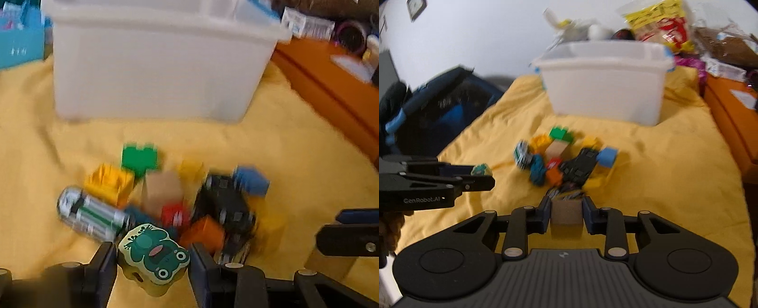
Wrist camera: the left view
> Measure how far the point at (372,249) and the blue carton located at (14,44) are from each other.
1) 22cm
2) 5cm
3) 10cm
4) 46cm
4) 46cm
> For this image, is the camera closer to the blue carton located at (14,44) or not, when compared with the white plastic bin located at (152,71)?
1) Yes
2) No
2) No
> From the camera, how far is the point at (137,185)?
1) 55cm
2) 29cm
2) 29cm
